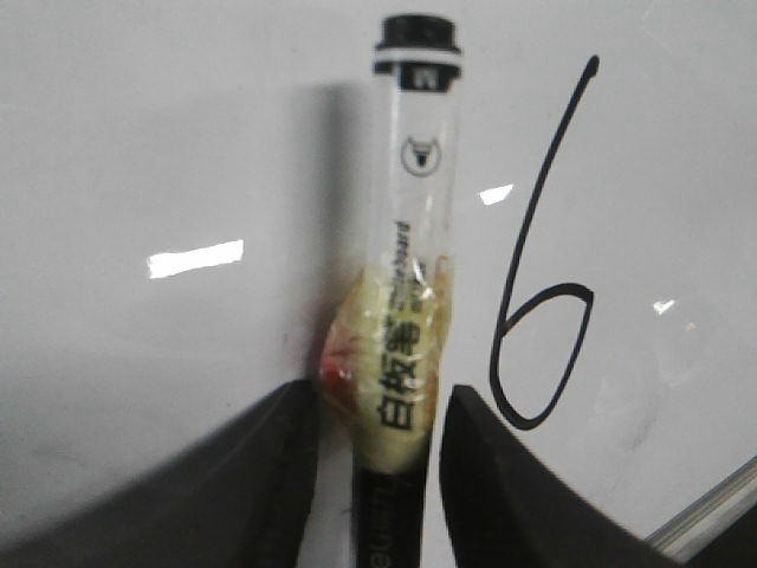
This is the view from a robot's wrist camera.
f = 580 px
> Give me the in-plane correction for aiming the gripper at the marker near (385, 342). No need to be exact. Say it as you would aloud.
one millimetre to the right and twenty-two millimetres up
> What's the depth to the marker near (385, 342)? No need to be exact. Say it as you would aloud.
one hundred two millimetres
